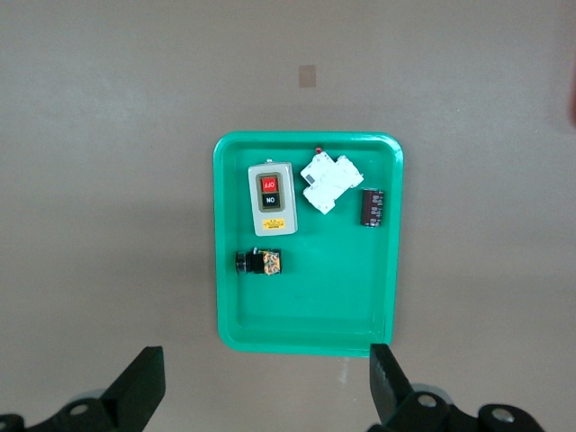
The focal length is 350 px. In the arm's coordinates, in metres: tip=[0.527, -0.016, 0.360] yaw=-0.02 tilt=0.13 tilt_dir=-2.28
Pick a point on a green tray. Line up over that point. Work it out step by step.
Green tray: at (328, 305)
Going straight down, the gripper lands at: (304, 214)
Gap right in the image ~ 0.036 m
Gap up in the image ~ -0.144 m
Image right, in the arm's axes = (cos(yaw), sin(yaw)) = (cos(-0.02), sin(-0.02)) = (1.000, -0.020)
Image up, in the arm's axes = (-sin(yaw), cos(yaw)) = (0.020, 1.000)
Move = gap right * image right + gap up * image up = 0.036 * (1.000, -0.020) + (-0.144) * (0.020, 1.000) = (0.033, -0.145) m
Goal = tip + move = (0.527, -0.016) + (0.033, -0.145) = (0.560, -0.161) m
Length of the move = sqrt(0.033**2 + (-0.145)**2) = 0.149 m
Lined up before the move (within 0.02 m)? 0.149 >= 0.02, so no
